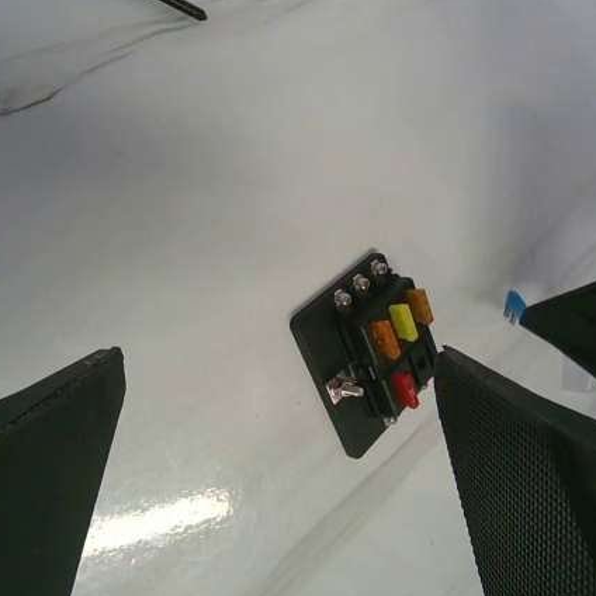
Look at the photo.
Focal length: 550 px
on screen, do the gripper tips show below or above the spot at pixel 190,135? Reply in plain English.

In the picture, the gripper tips are below the spot at pixel 190,135.

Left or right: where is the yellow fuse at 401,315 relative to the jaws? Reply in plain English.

To line up with the yellow fuse at 401,315, the gripper must shift right.

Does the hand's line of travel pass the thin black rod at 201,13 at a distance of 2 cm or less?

No

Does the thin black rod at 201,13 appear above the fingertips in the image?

Yes.

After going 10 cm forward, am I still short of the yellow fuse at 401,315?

No

